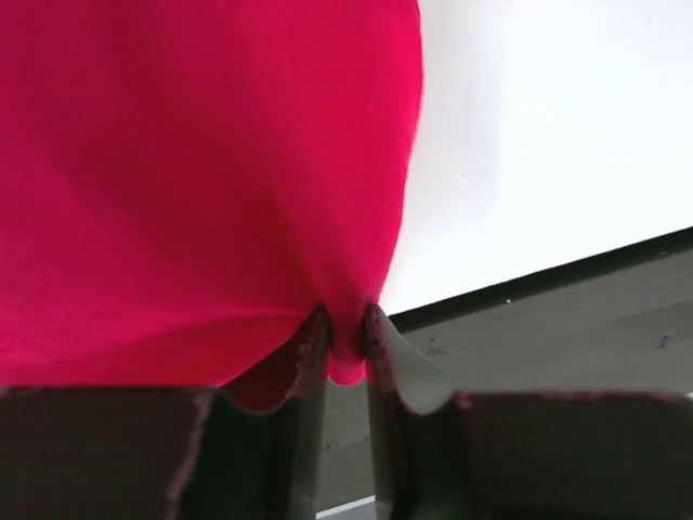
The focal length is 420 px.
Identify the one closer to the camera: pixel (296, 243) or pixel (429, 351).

pixel (296, 243)

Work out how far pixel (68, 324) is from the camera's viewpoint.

12.7 cm

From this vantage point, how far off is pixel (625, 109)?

13.5 cm

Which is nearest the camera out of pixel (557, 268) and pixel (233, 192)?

pixel (233, 192)

